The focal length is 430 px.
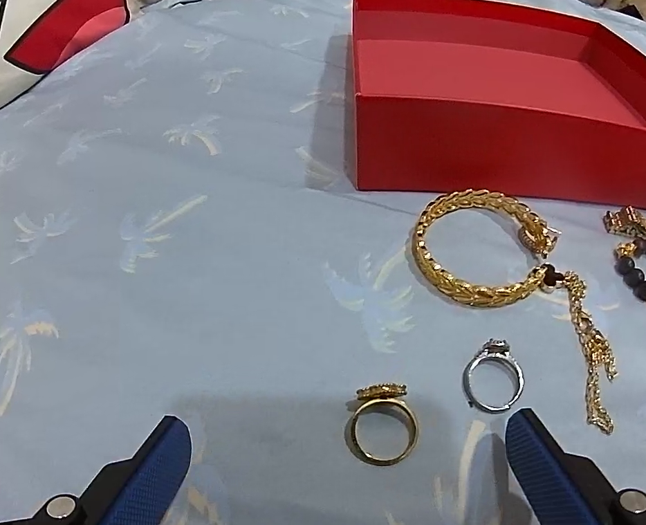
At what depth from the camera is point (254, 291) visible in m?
0.159

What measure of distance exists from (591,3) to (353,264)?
61.8cm

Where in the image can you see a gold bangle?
[476, 255]

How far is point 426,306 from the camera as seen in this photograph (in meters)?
0.150

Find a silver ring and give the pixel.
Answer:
(494, 376)

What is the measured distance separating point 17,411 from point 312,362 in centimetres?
11.8

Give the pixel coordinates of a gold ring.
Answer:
(384,431)

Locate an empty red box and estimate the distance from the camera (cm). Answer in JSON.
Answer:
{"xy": [518, 151], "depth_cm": 17.2}

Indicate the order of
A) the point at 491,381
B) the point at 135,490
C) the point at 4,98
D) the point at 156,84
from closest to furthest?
the point at 135,490 < the point at 491,381 < the point at 156,84 < the point at 4,98

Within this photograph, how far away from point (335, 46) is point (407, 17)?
71 millimetres

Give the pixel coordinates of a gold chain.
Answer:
(594, 359)

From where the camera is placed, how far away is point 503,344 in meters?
0.132

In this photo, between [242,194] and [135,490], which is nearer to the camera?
[135,490]

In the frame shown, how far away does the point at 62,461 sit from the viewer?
113 millimetres

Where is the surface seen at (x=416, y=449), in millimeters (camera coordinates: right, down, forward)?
(27, 55, 114)

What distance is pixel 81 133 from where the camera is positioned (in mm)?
272

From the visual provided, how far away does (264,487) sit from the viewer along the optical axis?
109 millimetres

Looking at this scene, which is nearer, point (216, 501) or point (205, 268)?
point (216, 501)

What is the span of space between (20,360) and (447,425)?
0.166 metres

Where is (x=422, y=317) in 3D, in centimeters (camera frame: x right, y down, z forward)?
(3.5, 1.9, 14.6)

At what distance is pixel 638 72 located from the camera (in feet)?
0.845

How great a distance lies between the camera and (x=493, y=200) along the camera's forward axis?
179 mm
